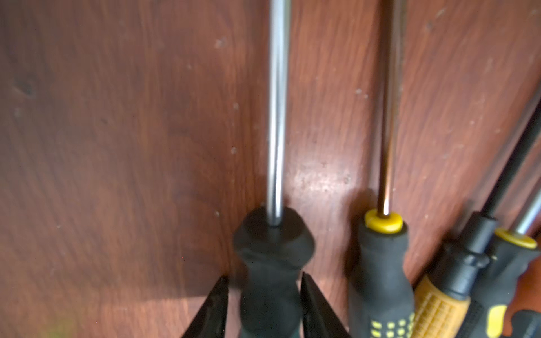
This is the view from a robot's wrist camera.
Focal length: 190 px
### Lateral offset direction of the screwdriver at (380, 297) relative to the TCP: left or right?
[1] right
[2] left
1

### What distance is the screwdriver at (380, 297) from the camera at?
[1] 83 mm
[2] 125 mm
1

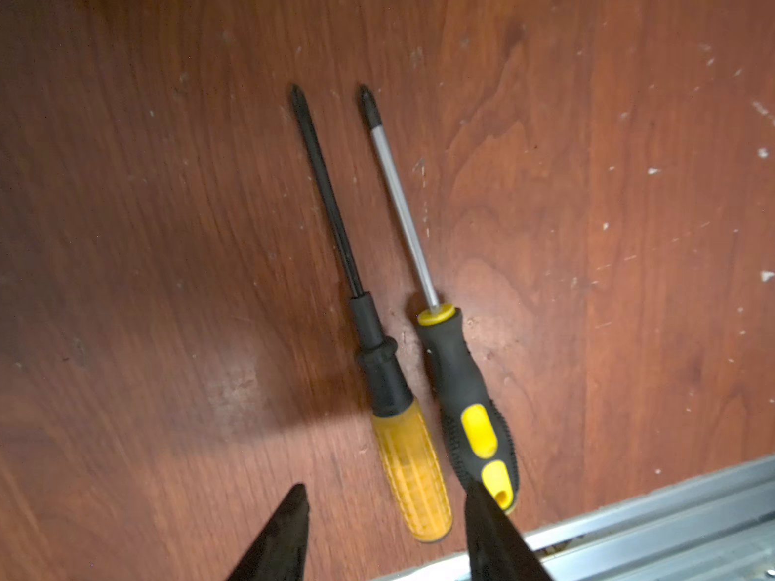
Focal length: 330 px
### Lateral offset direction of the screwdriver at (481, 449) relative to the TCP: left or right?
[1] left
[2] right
2

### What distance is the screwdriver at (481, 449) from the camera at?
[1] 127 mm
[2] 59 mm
1

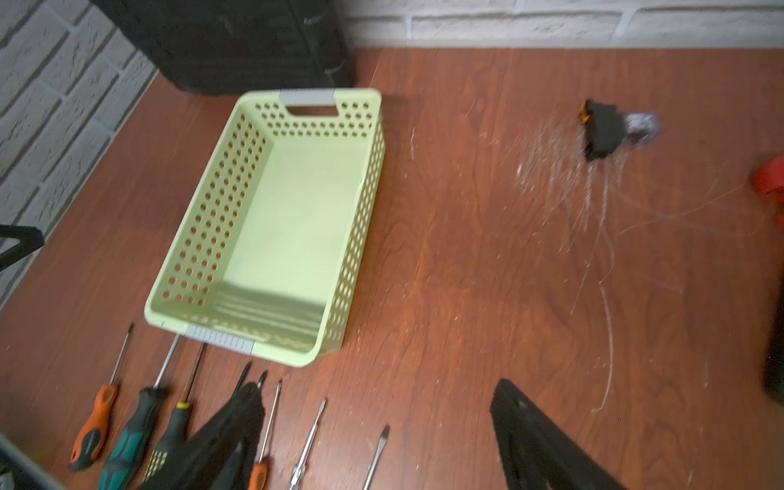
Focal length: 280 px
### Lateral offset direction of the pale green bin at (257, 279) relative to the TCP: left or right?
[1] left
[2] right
1

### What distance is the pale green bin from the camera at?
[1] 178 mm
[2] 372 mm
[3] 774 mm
2

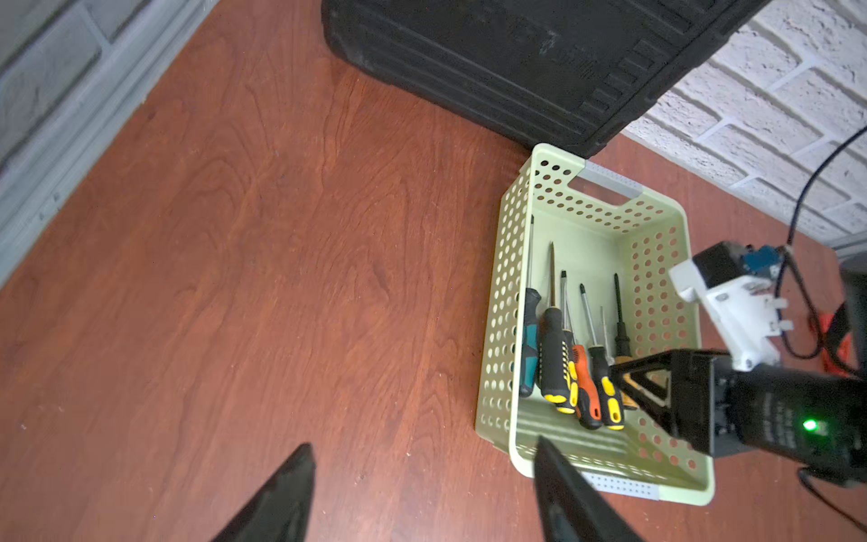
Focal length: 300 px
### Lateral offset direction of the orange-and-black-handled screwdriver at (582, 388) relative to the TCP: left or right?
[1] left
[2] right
2

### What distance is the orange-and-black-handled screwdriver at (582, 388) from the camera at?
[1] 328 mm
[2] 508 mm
1

